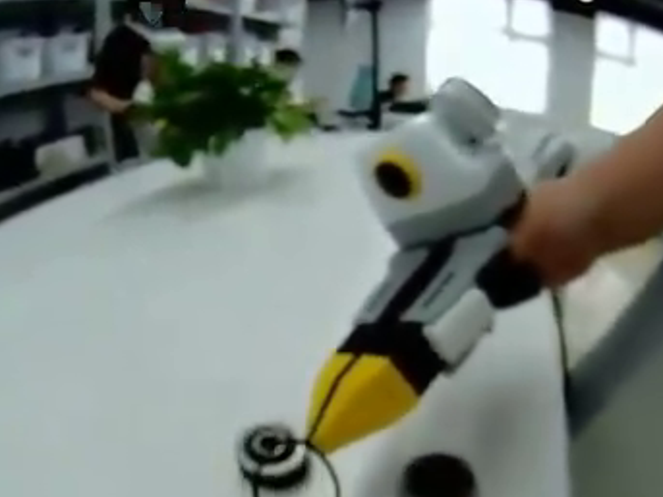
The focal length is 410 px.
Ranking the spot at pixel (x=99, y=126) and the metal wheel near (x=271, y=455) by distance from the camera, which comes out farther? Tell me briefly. Looks like the spot at pixel (x=99, y=126).
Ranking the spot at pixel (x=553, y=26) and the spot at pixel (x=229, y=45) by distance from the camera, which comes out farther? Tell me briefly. Looks like the spot at pixel (x=553, y=26).
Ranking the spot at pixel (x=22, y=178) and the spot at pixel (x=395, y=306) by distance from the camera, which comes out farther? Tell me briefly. Looks like the spot at pixel (x=22, y=178).
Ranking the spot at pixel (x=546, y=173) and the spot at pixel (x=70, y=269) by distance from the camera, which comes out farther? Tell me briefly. Looks like the spot at pixel (x=546, y=173).
